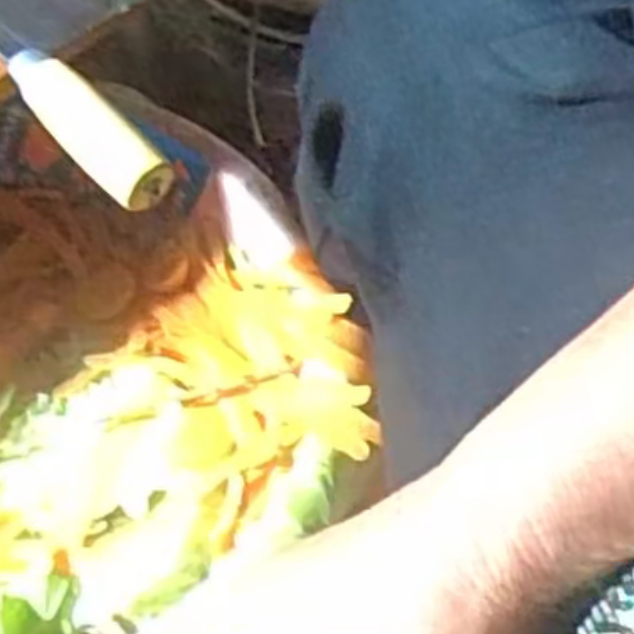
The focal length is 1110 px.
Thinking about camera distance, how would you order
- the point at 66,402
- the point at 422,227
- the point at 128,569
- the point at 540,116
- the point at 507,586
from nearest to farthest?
the point at 507,586 → the point at 540,116 → the point at 422,227 → the point at 128,569 → the point at 66,402

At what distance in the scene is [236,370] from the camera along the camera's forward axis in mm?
602

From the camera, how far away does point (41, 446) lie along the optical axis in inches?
23.43

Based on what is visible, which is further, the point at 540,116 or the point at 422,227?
the point at 422,227

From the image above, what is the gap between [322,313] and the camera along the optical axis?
23.68 inches

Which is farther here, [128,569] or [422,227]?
[128,569]

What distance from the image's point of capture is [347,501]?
21.67 inches

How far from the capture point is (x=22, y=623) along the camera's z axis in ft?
1.72

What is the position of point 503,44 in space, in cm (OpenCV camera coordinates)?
(5.7, -8.3, 33.6)

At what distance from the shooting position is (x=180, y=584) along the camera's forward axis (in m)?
0.55

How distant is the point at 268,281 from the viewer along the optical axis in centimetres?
61.9

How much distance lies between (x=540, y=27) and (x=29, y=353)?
15.89 inches

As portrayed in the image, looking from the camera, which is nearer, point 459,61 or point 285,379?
point 459,61

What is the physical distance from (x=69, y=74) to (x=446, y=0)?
23.7cm

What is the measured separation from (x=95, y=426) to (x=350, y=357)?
0.466 feet

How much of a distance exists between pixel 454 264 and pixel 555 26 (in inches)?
3.31

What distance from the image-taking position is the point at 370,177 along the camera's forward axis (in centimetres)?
38.3

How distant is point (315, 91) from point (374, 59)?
0.158 ft

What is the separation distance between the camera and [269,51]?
84.3cm

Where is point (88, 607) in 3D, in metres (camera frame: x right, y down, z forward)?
(-0.110, 0.139, 0.541)

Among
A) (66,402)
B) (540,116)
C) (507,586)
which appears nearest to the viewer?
(507,586)

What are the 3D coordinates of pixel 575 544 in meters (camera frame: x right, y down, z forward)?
(0.062, 0.055, 0.275)
